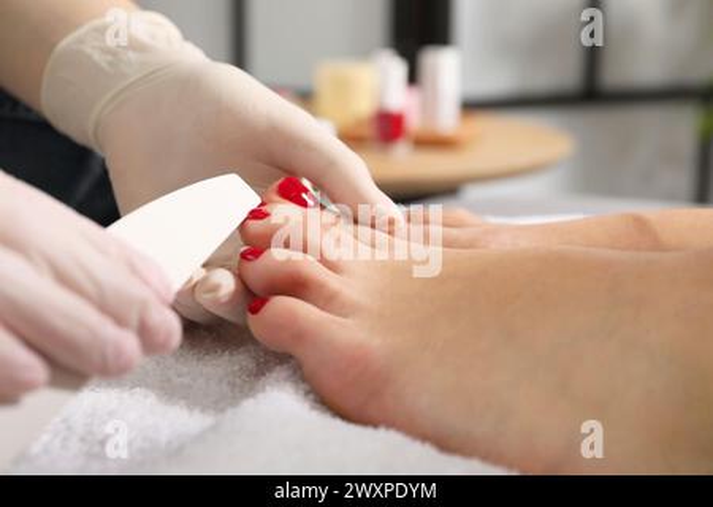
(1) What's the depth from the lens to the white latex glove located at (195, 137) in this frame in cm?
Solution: 79.6 cm
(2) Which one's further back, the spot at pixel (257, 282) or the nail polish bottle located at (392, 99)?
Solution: the nail polish bottle located at (392, 99)
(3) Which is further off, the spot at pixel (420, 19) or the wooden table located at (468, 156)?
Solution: the spot at pixel (420, 19)
